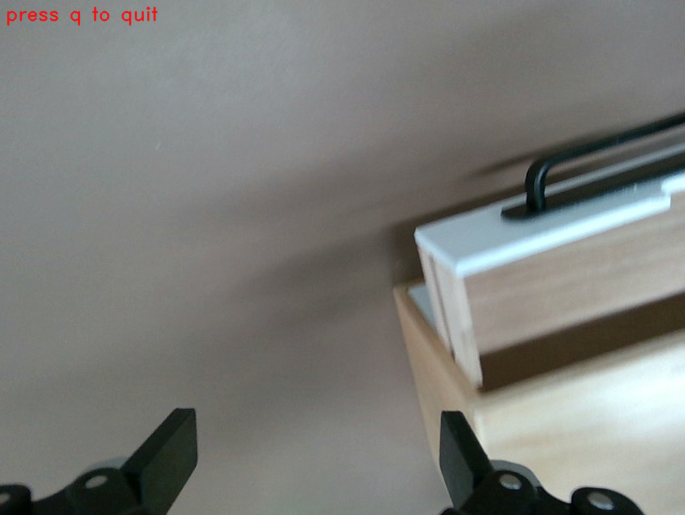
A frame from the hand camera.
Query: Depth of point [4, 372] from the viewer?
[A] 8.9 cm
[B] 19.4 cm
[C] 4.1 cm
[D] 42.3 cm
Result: D
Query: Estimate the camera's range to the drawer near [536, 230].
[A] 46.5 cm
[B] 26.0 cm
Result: B
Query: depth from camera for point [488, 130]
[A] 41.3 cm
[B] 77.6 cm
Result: A
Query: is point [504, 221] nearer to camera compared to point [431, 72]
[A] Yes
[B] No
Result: A
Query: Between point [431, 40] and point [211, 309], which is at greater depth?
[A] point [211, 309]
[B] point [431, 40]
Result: A
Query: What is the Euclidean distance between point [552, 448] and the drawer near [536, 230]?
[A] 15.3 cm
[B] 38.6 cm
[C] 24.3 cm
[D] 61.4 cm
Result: A
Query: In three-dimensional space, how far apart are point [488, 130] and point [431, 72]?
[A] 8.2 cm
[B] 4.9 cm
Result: A
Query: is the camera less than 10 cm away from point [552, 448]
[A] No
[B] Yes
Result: A
